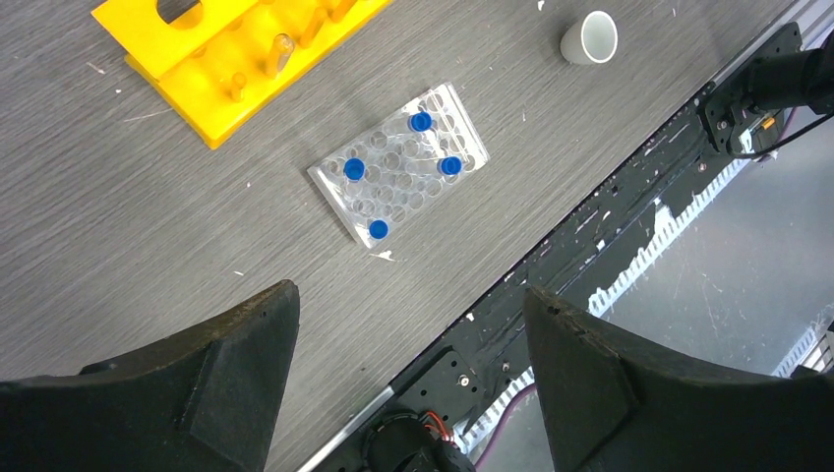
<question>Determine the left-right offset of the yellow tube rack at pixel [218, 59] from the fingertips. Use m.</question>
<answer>0.134m to the left</answer>
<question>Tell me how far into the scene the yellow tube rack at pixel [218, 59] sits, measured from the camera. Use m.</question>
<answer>Roughly 0.291m</answer>
